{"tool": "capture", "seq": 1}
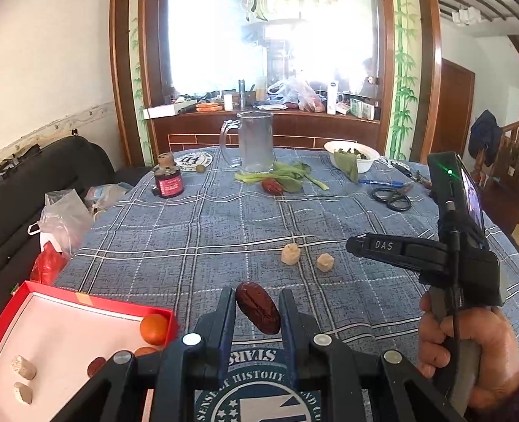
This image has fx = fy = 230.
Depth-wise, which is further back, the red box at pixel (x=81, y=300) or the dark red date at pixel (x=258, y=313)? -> the red box
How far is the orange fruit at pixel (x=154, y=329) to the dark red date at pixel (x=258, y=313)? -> approx. 5.5 inches
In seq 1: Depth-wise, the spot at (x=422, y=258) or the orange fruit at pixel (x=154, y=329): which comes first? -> the spot at (x=422, y=258)
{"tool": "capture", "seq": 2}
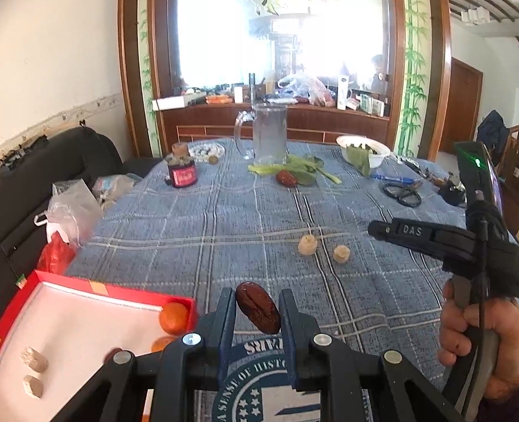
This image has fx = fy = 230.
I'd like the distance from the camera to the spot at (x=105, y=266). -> approx. 11.0 inches
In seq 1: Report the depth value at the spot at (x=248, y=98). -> approx. 44.4 inches
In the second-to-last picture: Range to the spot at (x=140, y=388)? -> approx. 2.2 inches
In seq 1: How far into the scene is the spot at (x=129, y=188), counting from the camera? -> approx. 39.7 inches
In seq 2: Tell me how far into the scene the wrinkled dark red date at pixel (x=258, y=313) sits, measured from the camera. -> approx. 4.3 inches
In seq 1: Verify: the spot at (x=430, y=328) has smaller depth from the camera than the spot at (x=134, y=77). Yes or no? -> yes
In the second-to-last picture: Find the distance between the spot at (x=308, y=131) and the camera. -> approx. 39.1 inches
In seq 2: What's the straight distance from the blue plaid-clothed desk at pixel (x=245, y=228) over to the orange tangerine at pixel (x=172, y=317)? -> approx. 7.3 inches
